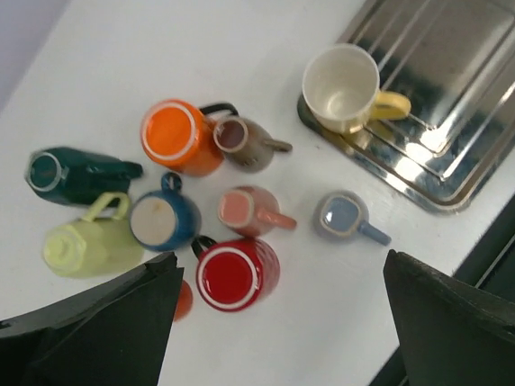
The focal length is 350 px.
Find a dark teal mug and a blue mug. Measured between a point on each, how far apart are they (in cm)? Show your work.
Dark teal mug: at (63, 175), depth ~ 41.6 cm
Blue mug: at (165, 219), depth ~ 44.1 cm
Offset across the image ~ 12.5 cm
Depth offset = 44.1 - 41.6 = 2.5 cm
Total distance = sqrt(offset across the image**2 + depth offset**2) = sqrt(12.5**2 + 2.5**2) = 12.7 cm
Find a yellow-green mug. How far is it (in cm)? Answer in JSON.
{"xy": [89, 246], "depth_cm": 41.5}
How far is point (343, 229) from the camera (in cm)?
37.7
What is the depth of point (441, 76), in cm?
44.6
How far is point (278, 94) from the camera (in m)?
0.484
